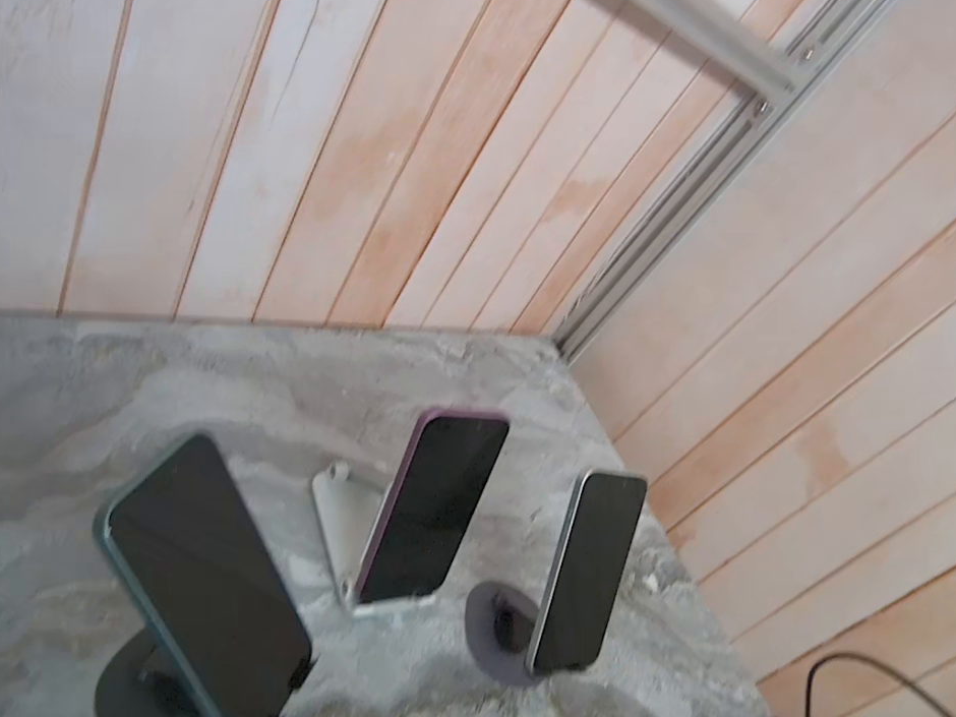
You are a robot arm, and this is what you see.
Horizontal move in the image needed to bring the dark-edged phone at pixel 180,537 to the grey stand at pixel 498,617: right.
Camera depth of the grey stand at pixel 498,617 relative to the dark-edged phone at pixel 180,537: farther.
